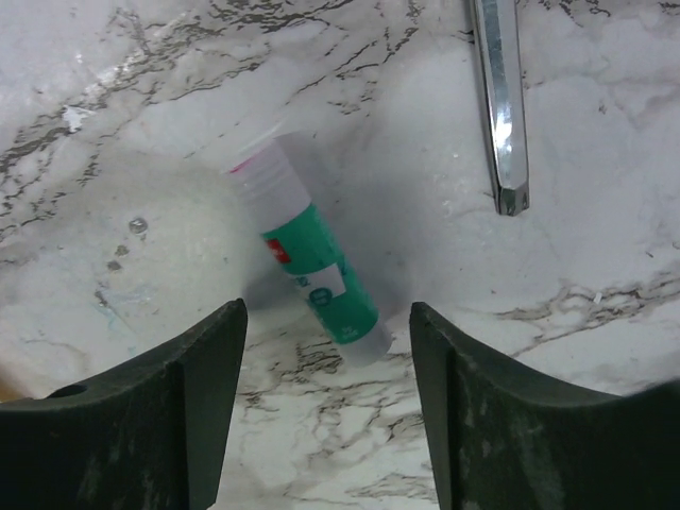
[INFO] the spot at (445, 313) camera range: 6.3 in.
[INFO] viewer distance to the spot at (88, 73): 4.7 in.
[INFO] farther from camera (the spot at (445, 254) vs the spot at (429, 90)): The spot at (445, 254).
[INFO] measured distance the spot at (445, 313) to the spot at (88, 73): 5.6 in.
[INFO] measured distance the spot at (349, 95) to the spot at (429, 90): 0.9 in.
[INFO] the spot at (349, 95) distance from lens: 4.9 in.
